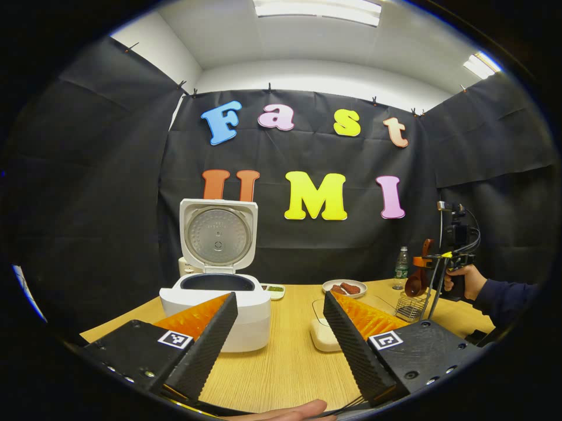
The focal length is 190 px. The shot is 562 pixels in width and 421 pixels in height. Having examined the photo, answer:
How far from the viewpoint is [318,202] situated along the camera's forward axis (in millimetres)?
984

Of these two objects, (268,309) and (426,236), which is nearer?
(268,309)

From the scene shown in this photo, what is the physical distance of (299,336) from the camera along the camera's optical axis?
38.1 cm

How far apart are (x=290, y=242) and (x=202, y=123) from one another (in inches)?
38.39

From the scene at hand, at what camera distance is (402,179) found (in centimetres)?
97.0

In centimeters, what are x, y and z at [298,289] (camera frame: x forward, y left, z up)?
(75.2, -7.3, -39.7)

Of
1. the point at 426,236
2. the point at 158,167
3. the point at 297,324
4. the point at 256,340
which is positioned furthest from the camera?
the point at 426,236

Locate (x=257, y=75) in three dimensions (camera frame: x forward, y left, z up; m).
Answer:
(1.154, 0.213, 1.274)

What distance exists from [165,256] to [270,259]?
58.9cm

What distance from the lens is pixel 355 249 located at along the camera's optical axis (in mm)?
940

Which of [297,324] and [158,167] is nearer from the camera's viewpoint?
[297,324]

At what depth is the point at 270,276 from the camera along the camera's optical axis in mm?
917

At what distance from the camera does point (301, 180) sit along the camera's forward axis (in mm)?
996

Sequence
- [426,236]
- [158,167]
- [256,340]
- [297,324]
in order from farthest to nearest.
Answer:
[426,236] > [158,167] > [297,324] > [256,340]

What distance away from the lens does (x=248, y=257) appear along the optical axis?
54.9 cm

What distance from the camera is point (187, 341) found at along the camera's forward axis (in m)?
0.061

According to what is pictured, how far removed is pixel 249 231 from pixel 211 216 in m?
0.122

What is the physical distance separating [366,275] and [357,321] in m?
1.022

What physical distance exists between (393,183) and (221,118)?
3.760ft

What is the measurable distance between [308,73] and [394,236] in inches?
62.18

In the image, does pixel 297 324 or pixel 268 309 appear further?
pixel 297 324

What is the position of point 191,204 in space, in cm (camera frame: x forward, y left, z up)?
(47.5, 25.0, 2.0)

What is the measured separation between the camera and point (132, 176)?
2.230 ft
